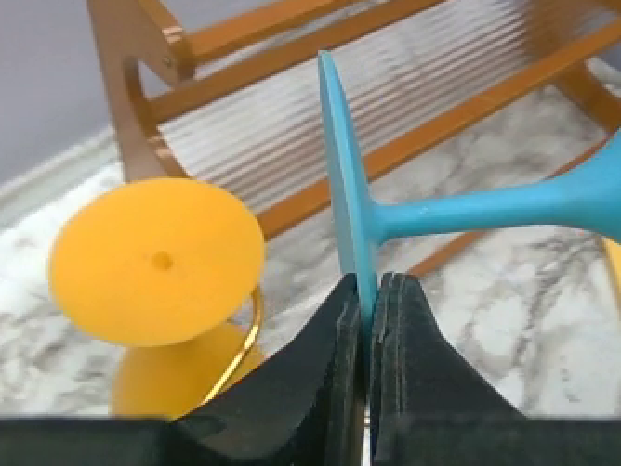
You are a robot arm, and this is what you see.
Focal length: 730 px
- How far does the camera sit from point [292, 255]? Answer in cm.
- approx. 66.7 cm
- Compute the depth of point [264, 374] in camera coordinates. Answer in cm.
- approx. 9.5 cm
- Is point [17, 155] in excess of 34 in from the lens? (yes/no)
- no
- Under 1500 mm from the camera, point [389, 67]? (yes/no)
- yes
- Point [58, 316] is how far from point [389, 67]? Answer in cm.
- approx. 42.6 cm
